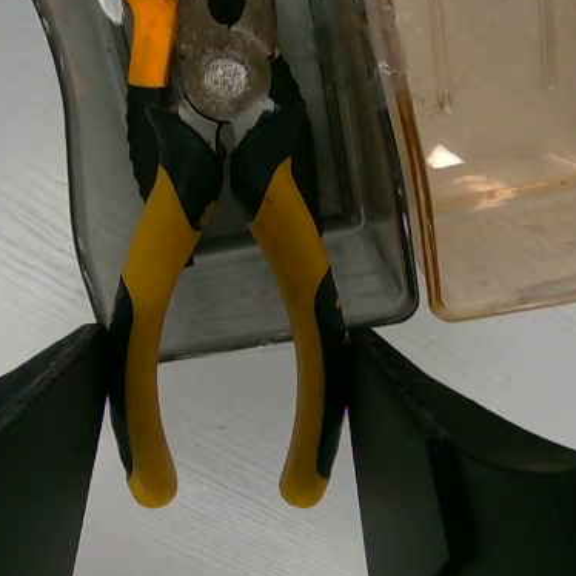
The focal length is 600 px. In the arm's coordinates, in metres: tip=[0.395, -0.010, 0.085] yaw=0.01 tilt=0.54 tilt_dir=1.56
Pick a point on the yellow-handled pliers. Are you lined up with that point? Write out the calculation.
Yellow-handled pliers: at (219, 31)
Going straight down, the gripper lands at: (224, 328)
Gap right in the picture ≈ 0.001 m
Gap up in the picture ≈ 0.071 m
Picture right, in the arm's axes = (cos(yaw), sin(yaw)) = (cos(0.01), sin(0.01)) = (1.000, 0.010)
Picture up, in the arm's axes = (-sin(yaw), cos(yaw)) = (-0.010, 1.000)
Move = gap right · picture right + gap up · picture up = 0.001 · (1.000, 0.010) + 0.071 · (-0.010, 1.000) = (0.000, 0.071) m
New position = tip + move = (0.395, -0.010) + (0.000, 0.071) = (0.395, 0.061) m
Length of the move = √(0.000² + 0.071²) = 0.071 m
Lined up (within 0.02 m)? 0.071 ≥ 0.02, so no
